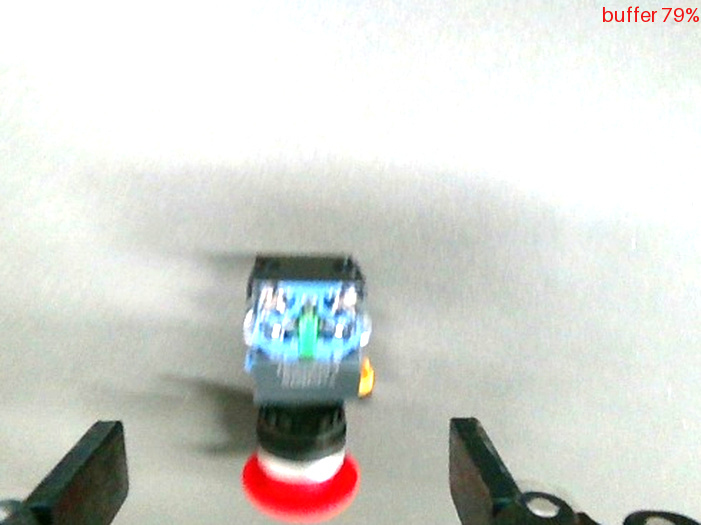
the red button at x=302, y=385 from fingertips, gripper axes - 0 cm right; 2 cm up; 1 cm back
